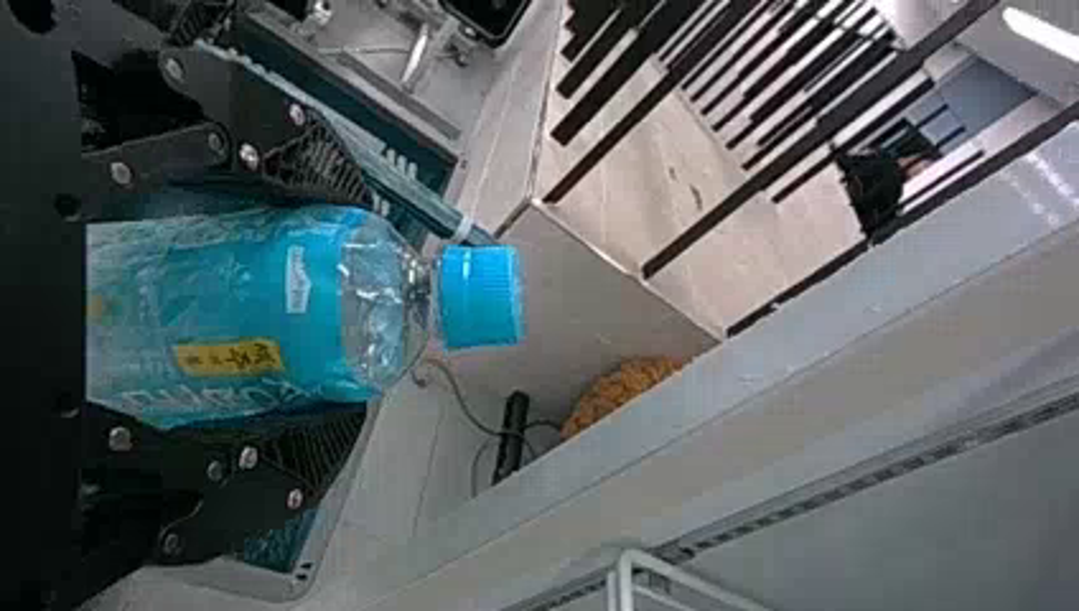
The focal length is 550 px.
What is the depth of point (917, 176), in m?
4.209
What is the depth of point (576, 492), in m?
0.310
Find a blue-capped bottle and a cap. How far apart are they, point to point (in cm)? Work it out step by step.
Blue-capped bottle: at (268, 311), depth ≈ 14.7 cm
Cap: at (482, 311), depth ≈ 17.3 cm
Gap across the image ≈ 5.4 cm
Depth gap = 17.3 − 14.7 = 2.6 cm
Total distance = √(gap across the image² + depth gap²) = √(5.4² + 2.6²) = 6.0 cm
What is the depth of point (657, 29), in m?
1.192
